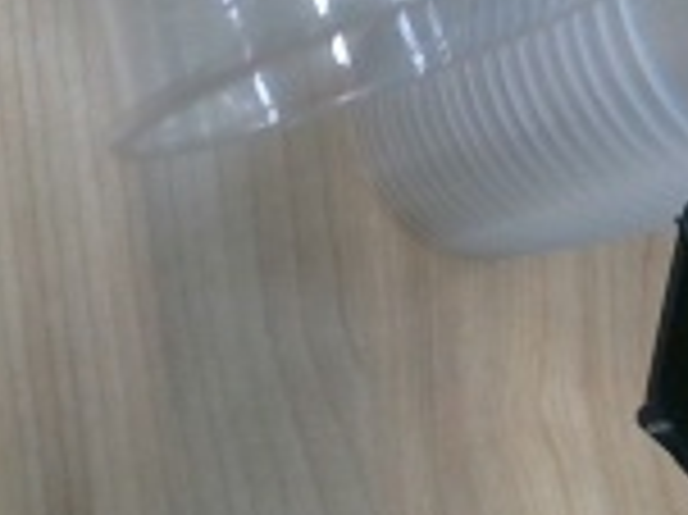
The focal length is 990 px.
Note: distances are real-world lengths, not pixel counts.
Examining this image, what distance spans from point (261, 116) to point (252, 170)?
0.013m

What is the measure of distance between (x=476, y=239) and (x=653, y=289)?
0.070 metres

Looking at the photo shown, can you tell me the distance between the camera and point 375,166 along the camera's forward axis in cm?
23.4

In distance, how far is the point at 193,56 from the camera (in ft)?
0.730

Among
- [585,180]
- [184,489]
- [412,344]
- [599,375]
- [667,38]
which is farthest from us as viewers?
[599,375]

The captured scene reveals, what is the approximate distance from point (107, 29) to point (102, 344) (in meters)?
0.070

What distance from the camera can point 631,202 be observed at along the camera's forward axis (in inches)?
7.47

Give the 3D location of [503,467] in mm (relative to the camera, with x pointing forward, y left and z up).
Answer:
(249, -37, -50)

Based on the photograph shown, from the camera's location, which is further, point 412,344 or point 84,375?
point 412,344

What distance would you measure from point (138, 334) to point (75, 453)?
0.092ft

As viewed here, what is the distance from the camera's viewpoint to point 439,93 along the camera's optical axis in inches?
8.08

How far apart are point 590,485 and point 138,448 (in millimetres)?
117

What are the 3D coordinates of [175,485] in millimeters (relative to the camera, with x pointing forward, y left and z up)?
(210, 36, -48)

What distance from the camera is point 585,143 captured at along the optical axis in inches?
7.05

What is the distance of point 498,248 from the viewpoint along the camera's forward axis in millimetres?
234

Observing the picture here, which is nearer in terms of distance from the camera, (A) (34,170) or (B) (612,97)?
(B) (612,97)

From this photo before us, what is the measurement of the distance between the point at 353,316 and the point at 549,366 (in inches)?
2.20

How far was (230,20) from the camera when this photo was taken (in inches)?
8.88

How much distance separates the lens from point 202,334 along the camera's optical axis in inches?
8.52

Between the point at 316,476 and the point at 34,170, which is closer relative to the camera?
the point at 34,170

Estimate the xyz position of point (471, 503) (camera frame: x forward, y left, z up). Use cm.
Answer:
(24.3, -2.9, -5.8)

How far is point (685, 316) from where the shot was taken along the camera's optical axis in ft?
0.326

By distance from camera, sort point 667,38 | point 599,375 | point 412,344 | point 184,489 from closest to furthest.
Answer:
point 667,38 → point 184,489 → point 412,344 → point 599,375
